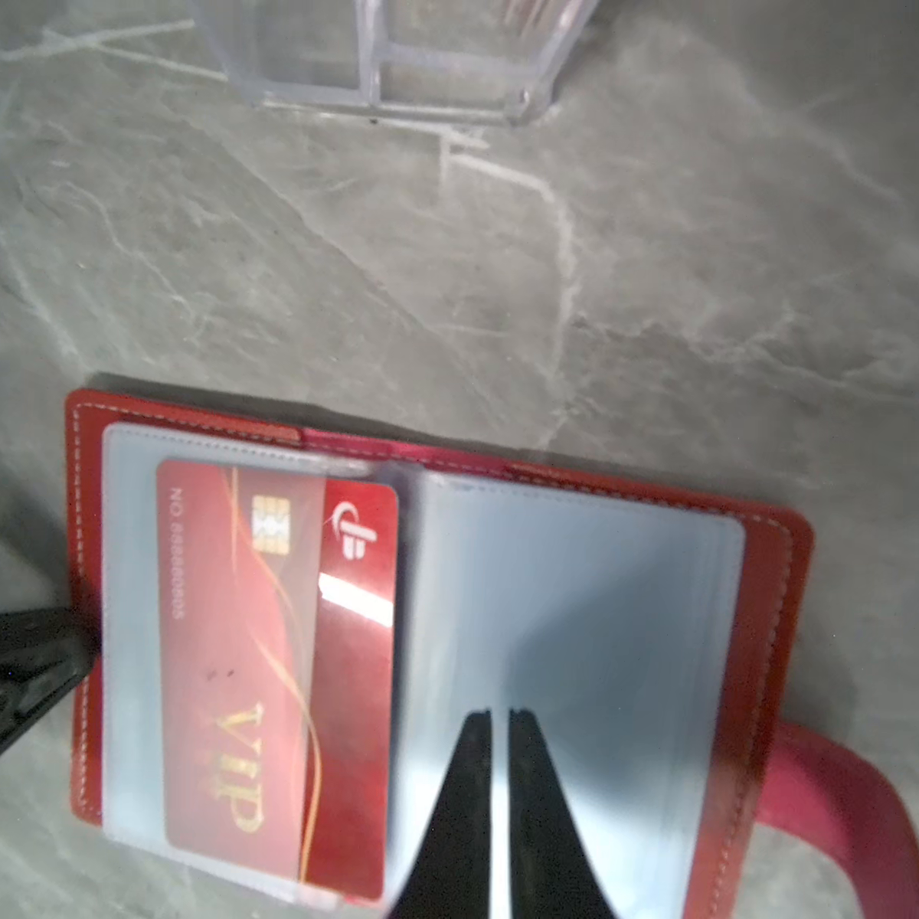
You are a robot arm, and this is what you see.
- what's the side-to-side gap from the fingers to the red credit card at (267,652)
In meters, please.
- 0.048 m to the left
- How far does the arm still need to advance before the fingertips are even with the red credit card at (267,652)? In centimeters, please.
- ~2.0 cm
